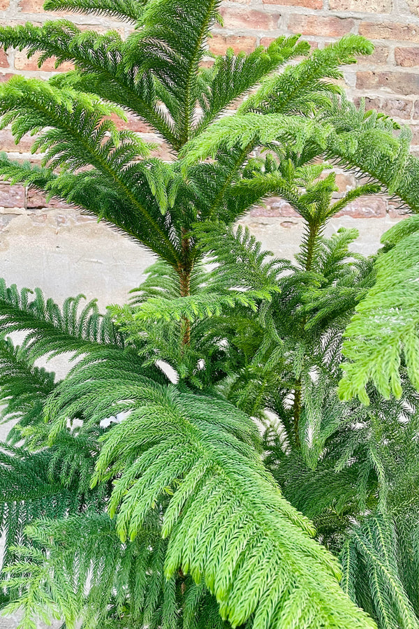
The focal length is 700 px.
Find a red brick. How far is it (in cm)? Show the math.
Pixel: (320, 25)
Edges: (288, 24), (353, 26)
Span in pixels = √((353 − 288)² + (26 − 24)²) = 65 px
Real span ≈ 20.0 cm
Depth = focal length × real span ÷ span in pixels = 700 × 20.0 ÷ 65 = 215.4 cm
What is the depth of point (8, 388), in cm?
138.5
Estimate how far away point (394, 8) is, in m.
2.203
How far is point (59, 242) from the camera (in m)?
2.160
